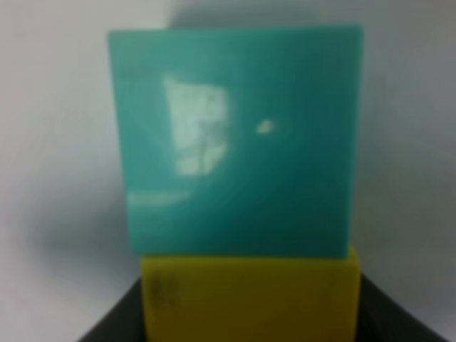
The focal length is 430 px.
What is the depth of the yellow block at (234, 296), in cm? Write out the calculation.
Physical size ≈ 4.4 cm
Edges: (143, 296), (358, 296)
Apparent size = 358 - 143 = 215 px
Distance from the camera = focal length * physical size / apparent size = 430 * 4.4 / 215 = 8.8 cm
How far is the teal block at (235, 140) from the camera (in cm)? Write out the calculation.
Physical size ≈ 4.2 cm
Edges: (235, 29), (235, 254)
Apparent size = 254 - 29 = 225 px
Distance from the camera = focal length * physical size / apparent size = 430 * 4.2 / 225 = 8.0 cm
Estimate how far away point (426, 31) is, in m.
0.10
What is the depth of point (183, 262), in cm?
8.6
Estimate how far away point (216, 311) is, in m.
0.09
